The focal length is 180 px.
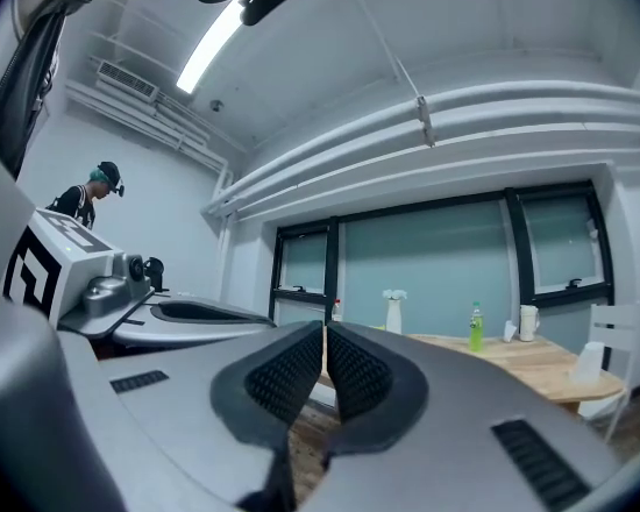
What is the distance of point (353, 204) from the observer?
1509 millimetres

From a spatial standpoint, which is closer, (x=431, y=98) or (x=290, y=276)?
(x=431, y=98)

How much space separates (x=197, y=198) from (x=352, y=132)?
2418 mm

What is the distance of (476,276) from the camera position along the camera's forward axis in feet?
3.493

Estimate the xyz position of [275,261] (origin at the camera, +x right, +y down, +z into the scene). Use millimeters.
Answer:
(-585, 73, 2272)

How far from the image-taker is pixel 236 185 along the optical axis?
5.519 feet

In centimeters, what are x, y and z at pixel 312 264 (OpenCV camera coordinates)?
(-8.7, 10.1, 201.7)

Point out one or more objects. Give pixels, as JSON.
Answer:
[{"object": "strip light", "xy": [207, 49]}]

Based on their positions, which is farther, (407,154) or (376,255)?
(376,255)

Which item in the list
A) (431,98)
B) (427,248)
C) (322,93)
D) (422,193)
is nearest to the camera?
(431,98)

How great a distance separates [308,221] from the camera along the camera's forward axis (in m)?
2.057

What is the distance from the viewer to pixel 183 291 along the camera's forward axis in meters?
2.043

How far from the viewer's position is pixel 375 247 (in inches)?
63.77

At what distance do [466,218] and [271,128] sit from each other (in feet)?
8.793

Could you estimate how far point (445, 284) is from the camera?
1.208 meters

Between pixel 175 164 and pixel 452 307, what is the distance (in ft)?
11.880

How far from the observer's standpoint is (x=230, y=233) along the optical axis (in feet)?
7.967

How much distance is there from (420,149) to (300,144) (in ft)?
4.645
